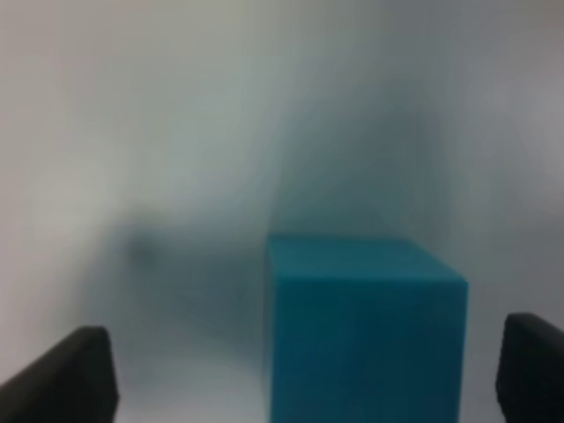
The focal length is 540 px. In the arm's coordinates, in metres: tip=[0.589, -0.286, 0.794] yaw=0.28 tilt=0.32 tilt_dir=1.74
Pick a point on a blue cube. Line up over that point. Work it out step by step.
Blue cube: at (365, 325)
Spot straight below the gripper: (295, 346)
Offset right in the image: about 0.013 m
Offset up in the image: about 0.007 m
Image right, in the arm's axes = (cos(yaw), sin(yaw)) = (cos(0.28), sin(0.28)) = (0.961, 0.276)
Image up, in the arm's axes = (-sin(yaw), cos(yaw)) = (-0.276, 0.961)
Move = offset right * image right + offset up * image up = 0.013 * (0.961, 0.276) + 0.007 * (-0.276, 0.961) = (0.011, 0.010) m
Target = tip + move = (0.589, -0.286) + (0.011, 0.010) = (0.600, -0.276) m
Length of the move = sqrt(0.011^2 + 0.010^2) = 0.015 m
Lined up before the move (within 0.02 m)? 0.015 < 0.02, so yes
